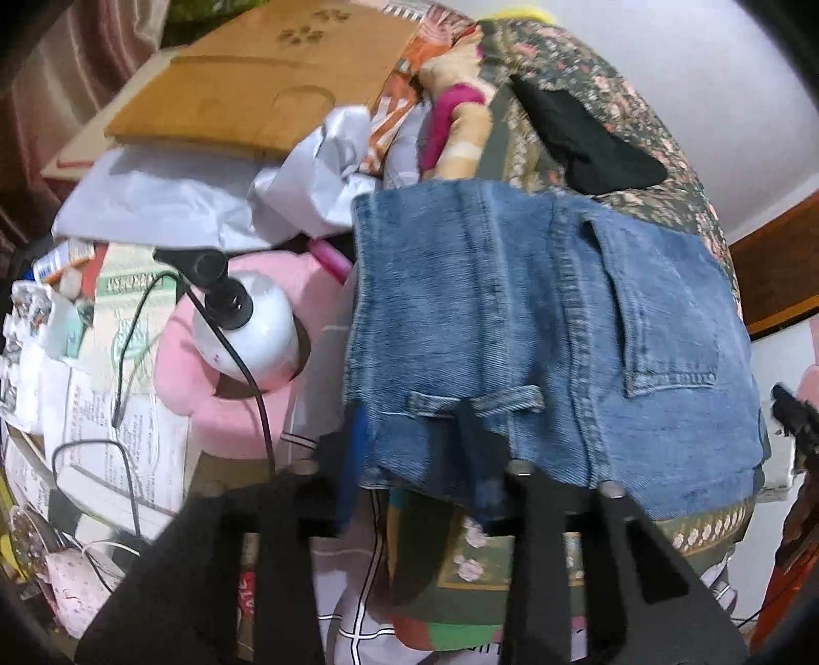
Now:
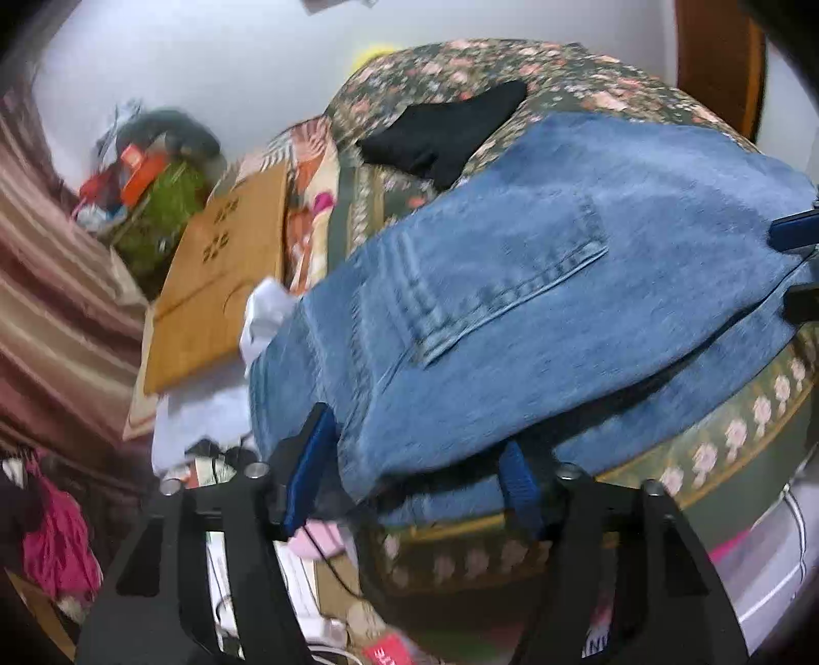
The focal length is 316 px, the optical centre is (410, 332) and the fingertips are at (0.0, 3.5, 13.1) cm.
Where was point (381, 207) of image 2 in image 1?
[537, 158]
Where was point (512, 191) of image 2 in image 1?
[677, 274]
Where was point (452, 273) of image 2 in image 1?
[663, 328]
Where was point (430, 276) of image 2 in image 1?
[652, 316]
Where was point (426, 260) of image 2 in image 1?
[648, 295]
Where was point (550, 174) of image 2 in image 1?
[693, 283]
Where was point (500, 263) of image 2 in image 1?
[678, 345]
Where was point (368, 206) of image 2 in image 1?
[528, 147]
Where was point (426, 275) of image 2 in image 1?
[648, 315]
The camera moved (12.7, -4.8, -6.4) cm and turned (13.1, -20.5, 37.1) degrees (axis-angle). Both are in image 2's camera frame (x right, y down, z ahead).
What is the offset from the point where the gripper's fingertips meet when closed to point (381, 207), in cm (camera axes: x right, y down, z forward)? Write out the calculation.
Same point in image 1: (537, 158)
Lens distortion: large, but it has little effect on this depth
Without the rotation = (537, 158) rotated by (-13.1, 20.5, -37.1) degrees = (535, 146)
Parallax in x = 535 - 381 = 154 px
Pixels from centre = 535 - 410 = 125 px
Depth = (focal length * move right - pixels from centre * move ahead) / parallax = (316 * 12.7 - 125 * (-6.4)) / 154 = (4013.2 - (-800)) / 154 = 4813.2 / 154 = 31.3 cm
Right of the camera ≈ -3.0 cm
Down from the camera ≈ -13.0 cm
From the fingertips = (right, down, depth) - fingertips = (-3.0, -13.0, 31.3) - (0.0, 3.5, 13.1) = (-3.0, -16.5, 18.2) cm
Would closing now pinch that exact spot? no
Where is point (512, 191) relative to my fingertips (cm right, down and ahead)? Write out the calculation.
Same point in image 1: (677, 274)
Lens distortion: too large to triangulate
Depth ≈ 17.8 cm
Right of the camera ≈ 6.4 cm
Down from the camera ≈ -8.9 cm
From the fingertips = (right, down, depth) - fingertips = (6.4, -8.9, 17.8) - (0.0, 3.5, 13.1) = (6.4, -12.4, 4.7) cm
Would closing now pinch that exact spot? no
